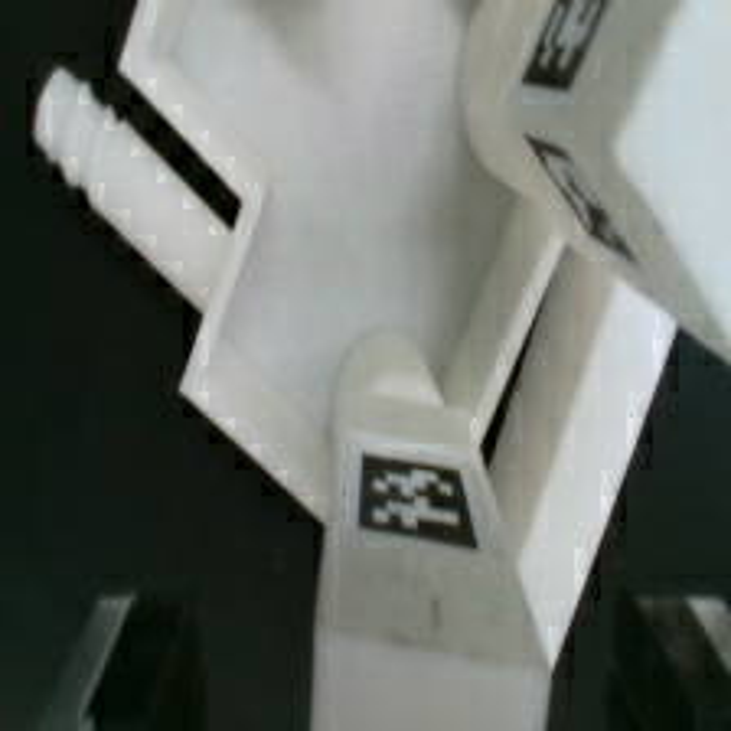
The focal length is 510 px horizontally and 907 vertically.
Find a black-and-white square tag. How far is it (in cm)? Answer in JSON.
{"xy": [403, 497], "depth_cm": 8.9}
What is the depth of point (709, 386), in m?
0.17
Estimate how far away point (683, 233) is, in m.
0.07
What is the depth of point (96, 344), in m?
0.15
